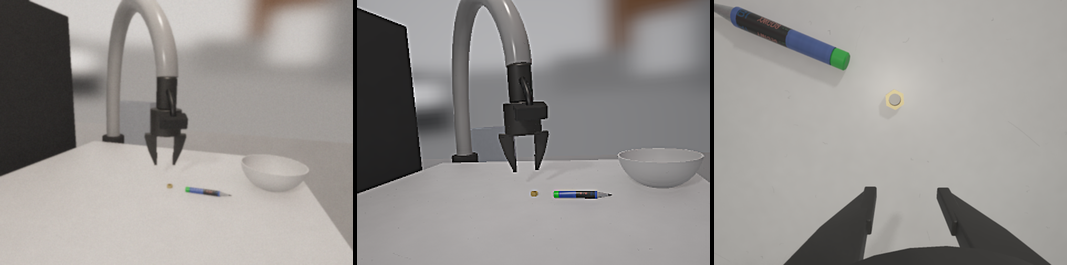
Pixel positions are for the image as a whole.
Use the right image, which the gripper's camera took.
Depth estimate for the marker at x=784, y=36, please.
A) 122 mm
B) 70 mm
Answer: A) 122 mm
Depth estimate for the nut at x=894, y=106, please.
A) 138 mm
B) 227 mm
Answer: A) 138 mm
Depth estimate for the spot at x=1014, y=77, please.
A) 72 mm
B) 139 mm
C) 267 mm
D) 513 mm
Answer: B) 139 mm
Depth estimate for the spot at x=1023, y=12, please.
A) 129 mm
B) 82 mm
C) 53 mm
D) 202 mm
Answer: A) 129 mm
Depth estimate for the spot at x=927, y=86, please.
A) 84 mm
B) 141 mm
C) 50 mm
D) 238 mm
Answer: B) 141 mm
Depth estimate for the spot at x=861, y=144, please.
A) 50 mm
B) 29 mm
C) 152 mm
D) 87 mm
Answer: C) 152 mm
